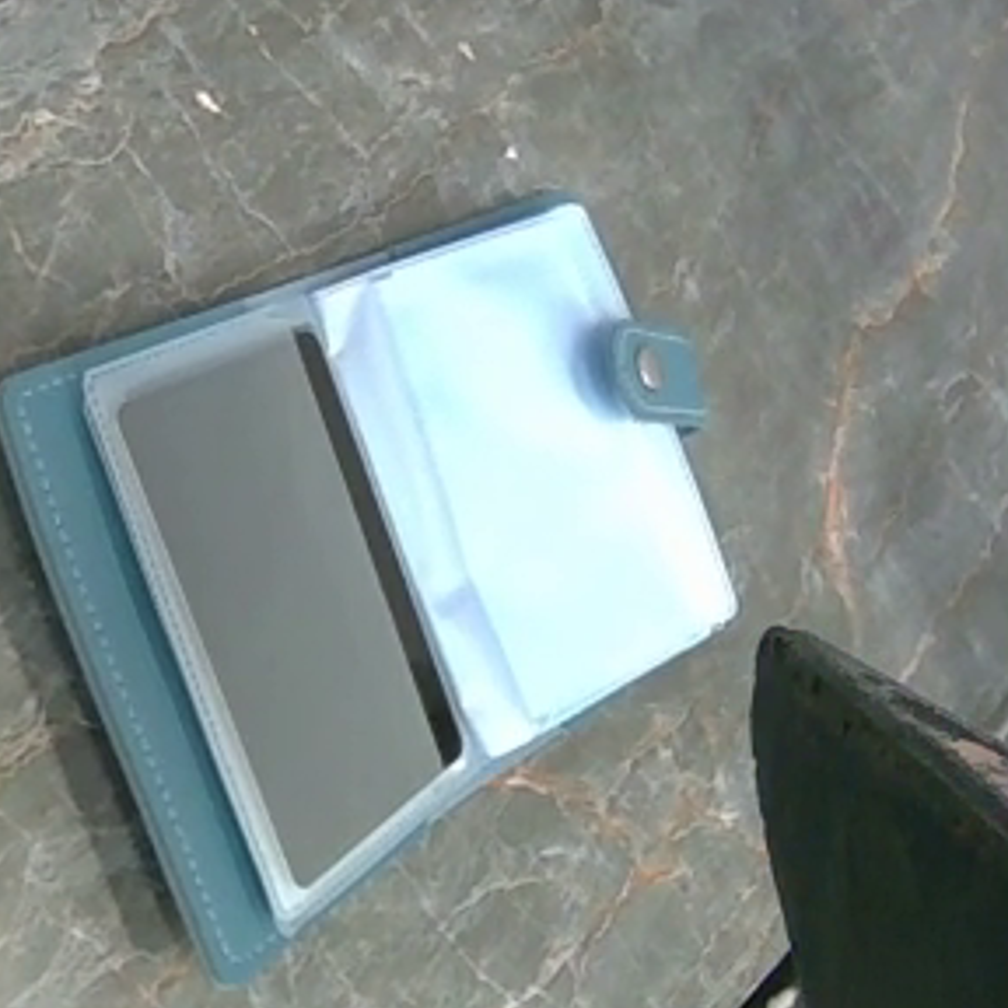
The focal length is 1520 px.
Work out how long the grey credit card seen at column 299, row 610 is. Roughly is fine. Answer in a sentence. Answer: The overall length of the grey credit card seen at column 299, row 610 works out to 9 centimetres.
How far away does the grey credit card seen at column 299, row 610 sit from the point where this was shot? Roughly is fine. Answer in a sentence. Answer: Looking through the camera, the grey credit card seen at column 299, row 610 is about 26 centimetres away.
